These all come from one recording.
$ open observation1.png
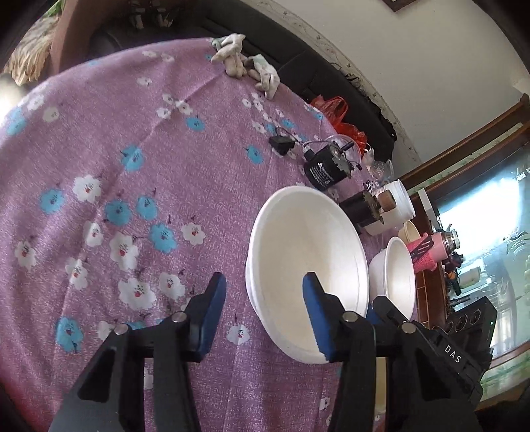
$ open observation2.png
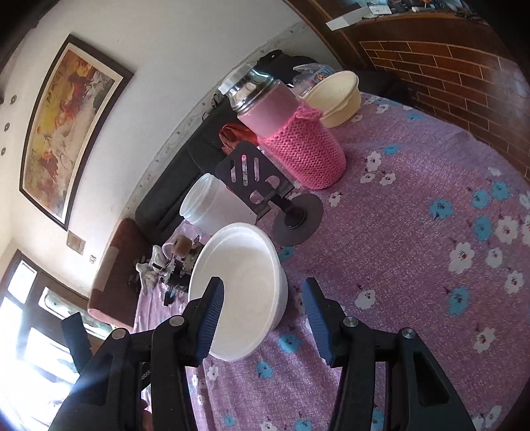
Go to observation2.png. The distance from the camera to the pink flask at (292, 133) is 0.205 m.
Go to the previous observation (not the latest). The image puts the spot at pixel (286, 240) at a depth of 0.190 m.
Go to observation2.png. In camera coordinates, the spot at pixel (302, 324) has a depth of 0.194 m.
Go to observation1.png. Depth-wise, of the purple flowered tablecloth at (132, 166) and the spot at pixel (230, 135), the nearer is the purple flowered tablecloth at (132, 166).
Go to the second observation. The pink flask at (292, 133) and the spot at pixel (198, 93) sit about 1.446 m from each other.
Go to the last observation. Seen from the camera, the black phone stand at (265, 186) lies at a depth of 0.247 m.
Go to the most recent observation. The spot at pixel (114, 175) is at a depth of 1.445 m.
